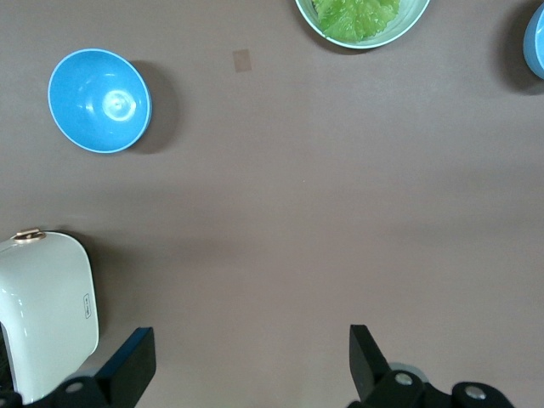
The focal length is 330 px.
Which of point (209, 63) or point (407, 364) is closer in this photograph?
point (209, 63)

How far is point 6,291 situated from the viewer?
0.395 meters

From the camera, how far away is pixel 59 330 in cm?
46.0

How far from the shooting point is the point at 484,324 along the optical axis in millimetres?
586

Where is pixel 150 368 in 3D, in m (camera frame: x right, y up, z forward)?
(-0.055, -0.072, 0.146)

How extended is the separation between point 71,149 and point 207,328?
1.205ft

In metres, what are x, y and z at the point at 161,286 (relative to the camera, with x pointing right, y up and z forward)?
(-0.193, -0.133, 0.557)

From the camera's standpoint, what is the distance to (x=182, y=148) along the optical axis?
505mm

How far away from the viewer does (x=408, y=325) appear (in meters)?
0.584

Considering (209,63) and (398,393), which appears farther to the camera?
(209,63)

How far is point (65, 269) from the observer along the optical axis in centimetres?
48.0

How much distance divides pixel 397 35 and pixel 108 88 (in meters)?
0.413

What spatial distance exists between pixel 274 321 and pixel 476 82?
0.500 m

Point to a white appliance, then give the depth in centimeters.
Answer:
(43, 306), 43.3 centimeters

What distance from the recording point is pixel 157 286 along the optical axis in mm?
557

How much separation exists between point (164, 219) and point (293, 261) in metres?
0.222

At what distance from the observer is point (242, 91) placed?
48.8 centimetres

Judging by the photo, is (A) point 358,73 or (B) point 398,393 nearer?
(B) point 398,393
